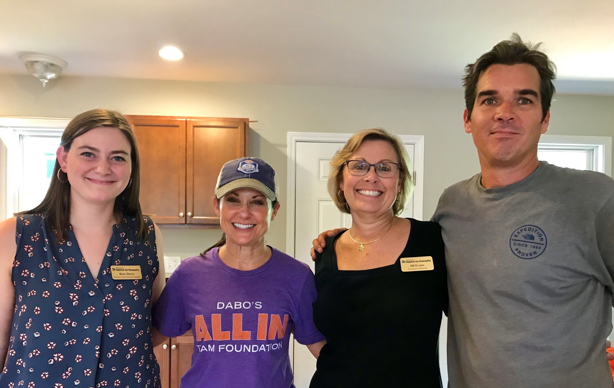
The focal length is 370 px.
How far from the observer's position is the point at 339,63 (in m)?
2.88

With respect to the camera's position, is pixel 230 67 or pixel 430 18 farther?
pixel 230 67

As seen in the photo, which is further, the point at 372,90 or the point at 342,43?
the point at 372,90

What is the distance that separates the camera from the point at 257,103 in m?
3.41

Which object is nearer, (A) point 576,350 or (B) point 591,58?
(A) point 576,350

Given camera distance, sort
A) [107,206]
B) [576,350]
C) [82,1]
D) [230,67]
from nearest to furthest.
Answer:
[576,350] → [107,206] → [82,1] → [230,67]

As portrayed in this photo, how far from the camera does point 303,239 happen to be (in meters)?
3.48

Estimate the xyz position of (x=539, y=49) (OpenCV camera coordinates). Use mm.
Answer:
(1697, -1048, 2699)

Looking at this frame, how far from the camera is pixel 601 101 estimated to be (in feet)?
12.0

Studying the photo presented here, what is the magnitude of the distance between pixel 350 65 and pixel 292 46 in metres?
0.56

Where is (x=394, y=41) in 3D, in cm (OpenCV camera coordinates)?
(59, -102, 248)

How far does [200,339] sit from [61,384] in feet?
1.47

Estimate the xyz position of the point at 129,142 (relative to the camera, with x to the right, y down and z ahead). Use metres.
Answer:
(-0.70, -0.20, 1.46)

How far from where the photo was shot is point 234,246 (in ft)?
4.73

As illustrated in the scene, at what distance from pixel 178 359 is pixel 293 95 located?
242cm

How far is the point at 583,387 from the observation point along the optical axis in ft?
3.70

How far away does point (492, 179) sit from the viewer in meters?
1.34

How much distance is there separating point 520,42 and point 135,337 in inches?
68.7

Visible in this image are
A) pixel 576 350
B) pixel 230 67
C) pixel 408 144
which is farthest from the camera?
pixel 408 144

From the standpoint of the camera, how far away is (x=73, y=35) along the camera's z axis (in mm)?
2445

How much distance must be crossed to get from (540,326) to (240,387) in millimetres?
993

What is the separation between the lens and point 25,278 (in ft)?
4.10

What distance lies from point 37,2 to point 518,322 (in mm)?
2737
